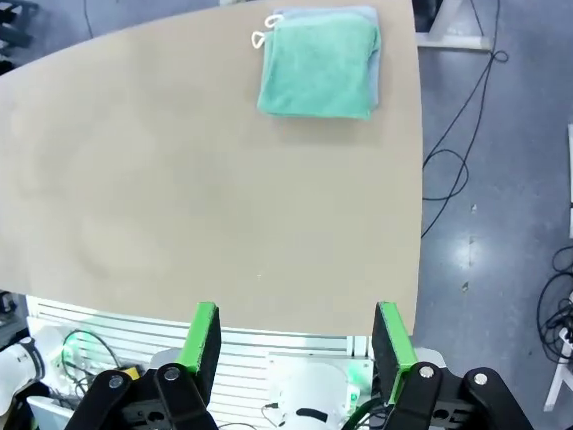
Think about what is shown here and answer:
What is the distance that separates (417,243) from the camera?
0.57 metres

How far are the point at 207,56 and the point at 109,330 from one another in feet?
2.43

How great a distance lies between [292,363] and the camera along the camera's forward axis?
768mm

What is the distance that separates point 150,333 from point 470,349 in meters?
1.34

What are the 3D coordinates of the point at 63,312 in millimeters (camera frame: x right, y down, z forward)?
(-663, 286, 910)

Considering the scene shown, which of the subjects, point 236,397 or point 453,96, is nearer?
point 236,397

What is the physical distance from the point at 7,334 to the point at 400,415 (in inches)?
97.41

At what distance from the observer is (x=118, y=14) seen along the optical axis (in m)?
1.60

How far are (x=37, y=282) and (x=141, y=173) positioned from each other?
43.3 centimetres

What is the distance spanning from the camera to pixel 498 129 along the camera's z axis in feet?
4.28

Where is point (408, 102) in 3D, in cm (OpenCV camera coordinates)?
(19.7, -18.3, 54.8)

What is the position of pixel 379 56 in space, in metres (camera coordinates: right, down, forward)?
(0.152, -0.261, 0.546)

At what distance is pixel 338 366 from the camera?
0.74 meters

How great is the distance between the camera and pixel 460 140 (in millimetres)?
1348

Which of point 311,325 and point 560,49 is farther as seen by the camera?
point 560,49

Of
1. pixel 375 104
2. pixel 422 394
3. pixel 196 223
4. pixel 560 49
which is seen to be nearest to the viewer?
pixel 422 394

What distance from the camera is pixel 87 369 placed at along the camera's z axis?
911mm

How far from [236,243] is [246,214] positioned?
0.06 metres

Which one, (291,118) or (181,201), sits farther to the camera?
(181,201)

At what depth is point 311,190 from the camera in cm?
59.4

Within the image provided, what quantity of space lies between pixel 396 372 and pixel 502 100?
156.8cm

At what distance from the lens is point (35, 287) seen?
2.455 feet

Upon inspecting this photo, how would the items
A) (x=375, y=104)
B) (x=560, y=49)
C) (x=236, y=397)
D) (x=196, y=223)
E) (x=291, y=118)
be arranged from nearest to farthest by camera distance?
1. (x=375, y=104)
2. (x=291, y=118)
3. (x=196, y=223)
4. (x=236, y=397)
5. (x=560, y=49)
